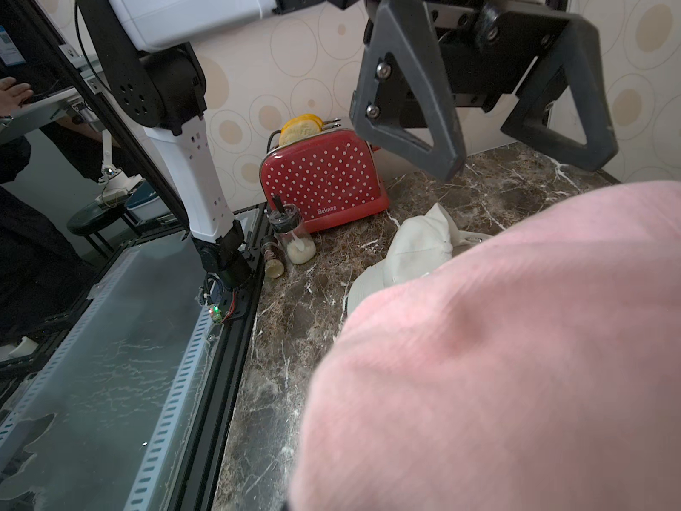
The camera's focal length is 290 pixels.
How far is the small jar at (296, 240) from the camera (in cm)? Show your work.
Actual span: about 11.4 cm
Edge pixels: (282, 212), (307, 261)
Apparent span = sqrt((307 - 282)^2 + (261 - 212)^2) = 55 px
Depth = focal length * actual span / apparent span = 290 * 11.4 / 55 = 60.1 cm
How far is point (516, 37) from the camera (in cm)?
16.7
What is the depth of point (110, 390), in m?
0.53
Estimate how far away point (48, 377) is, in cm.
59.9
